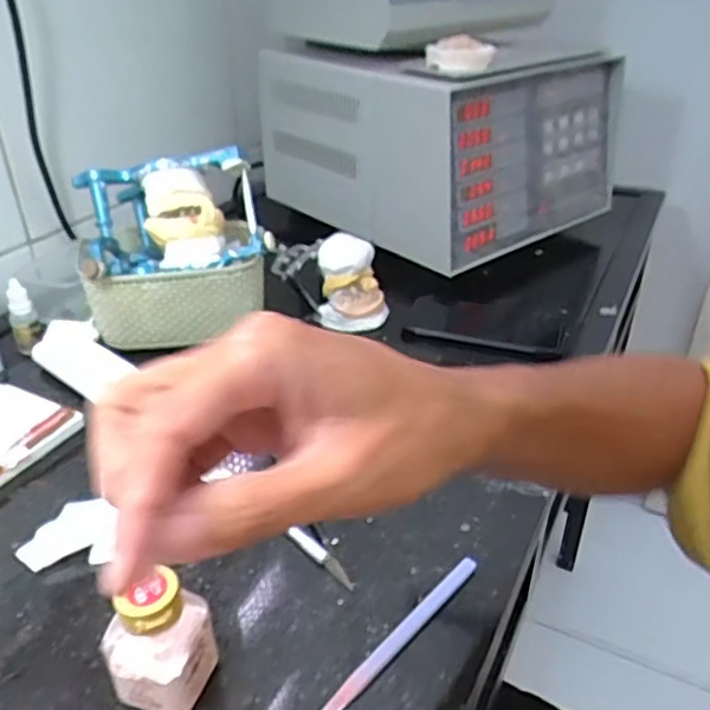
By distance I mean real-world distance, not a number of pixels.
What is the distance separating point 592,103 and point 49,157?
0.643 m

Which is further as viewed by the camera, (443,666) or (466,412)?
(443,666)

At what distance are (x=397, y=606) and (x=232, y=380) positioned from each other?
0.808 ft

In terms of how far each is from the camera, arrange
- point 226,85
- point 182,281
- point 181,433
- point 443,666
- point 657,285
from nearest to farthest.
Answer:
1. point 181,433
2. point 443,666
3. point 182,281
4. point 226,85
5. point 657,285

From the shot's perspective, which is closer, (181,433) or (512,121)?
(181,433)

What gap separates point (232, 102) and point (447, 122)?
598mm

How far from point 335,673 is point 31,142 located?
62.1cm

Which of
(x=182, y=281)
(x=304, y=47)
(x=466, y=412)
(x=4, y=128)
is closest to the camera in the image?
(x=466, y=412)

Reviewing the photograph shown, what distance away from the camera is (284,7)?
94.4 centimetres

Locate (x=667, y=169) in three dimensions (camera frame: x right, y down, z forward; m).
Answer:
(0.526, -0.311, 1.119)

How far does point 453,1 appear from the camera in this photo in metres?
0.699

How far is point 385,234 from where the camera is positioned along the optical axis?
0.799 metres

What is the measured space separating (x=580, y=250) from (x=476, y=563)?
62.2cm

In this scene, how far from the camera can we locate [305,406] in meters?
0.205

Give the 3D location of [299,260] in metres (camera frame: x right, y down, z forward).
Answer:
(-0.057, -0.097, 0.688)

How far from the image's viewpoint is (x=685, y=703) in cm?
113.1

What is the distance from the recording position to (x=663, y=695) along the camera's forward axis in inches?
45.08

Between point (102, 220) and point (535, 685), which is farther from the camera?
point (535, 685)

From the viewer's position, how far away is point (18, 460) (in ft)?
1.595

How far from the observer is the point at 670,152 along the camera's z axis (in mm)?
1105

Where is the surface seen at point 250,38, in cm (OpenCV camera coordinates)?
(-16.0, -48.4, 102.0)

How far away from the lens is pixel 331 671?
1.163ft

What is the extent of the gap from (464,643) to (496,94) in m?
0.566
